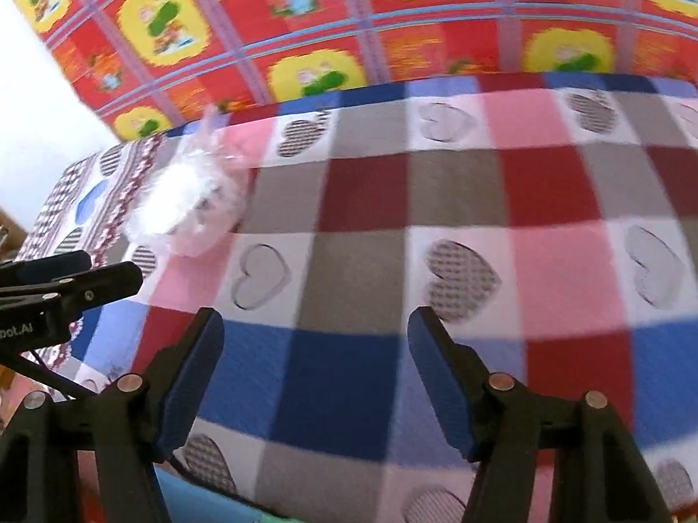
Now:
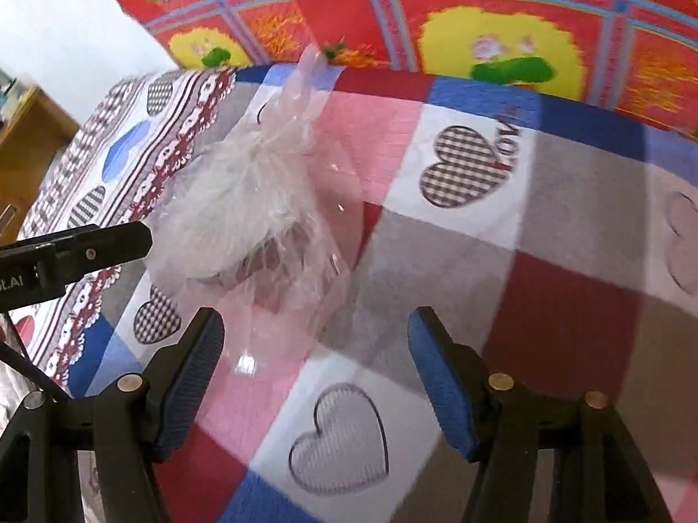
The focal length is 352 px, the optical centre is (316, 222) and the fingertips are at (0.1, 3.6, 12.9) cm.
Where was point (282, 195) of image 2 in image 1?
[208, 174]
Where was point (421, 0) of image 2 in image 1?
[264, 60]
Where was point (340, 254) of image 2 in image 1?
[242, 192]
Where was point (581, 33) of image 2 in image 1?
[350, 48]
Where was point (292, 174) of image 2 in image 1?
[212, 163]
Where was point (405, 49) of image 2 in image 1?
[263, 91]
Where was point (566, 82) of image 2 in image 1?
[355, 78]
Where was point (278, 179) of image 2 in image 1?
[204, 168]
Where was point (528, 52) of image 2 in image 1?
[327, 70]
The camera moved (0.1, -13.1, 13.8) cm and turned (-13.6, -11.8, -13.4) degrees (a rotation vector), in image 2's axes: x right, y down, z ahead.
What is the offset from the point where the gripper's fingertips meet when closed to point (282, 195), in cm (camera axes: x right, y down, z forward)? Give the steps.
Match in image 1: (208, 174)
Lens distortion: small
With the camera's turn undone = (208, 174) rotated by (13.6, 11.8, 13.4) degrees = (303, 72)
Shift in y = 72 - 195 = -123 px
Pixels from centre = 72 - 222 = -150 px
Depth = (focal length · move down - pixels from centre · move ahead) / shift = (352 · (-13.1) - (-150) · 13.8) / (-123) = (-4611.2 - (-2070)) / (-123) = -2541.2 / (-123) = 20.7 cm
Right of the camera = (x - centre x) · depth / focal length = (282 - 316) · 20.7 / 352 = -2.0 cm
Down from the camera = (y - centre y) · depth / focal length = (195 - 222) · 20.7 / 352 = -1.6 cm
Offset = (right, down, depth) - fingertips = (-2.0, -1.6, 20.7) - (0.1, 3.6, 12.9) = (-2.1, -5.2, 7.8) cm
Between the fingers? no
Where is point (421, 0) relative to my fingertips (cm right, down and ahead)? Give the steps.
Match in image 1: (264, 60)
Lens distortion: too large to triangulate
Depth ≈ 17.9 cm
Right of the camera ≈ 6.5 cm
Down from the camera ≈ -13.8 cm
Offset = (right, down, depth) - fingertips = (6.5, -13.8, 17.9) - (0.1, 3.6, 12.9) = (6.4, -17.4, 5.0) cm
Between the fingers? no
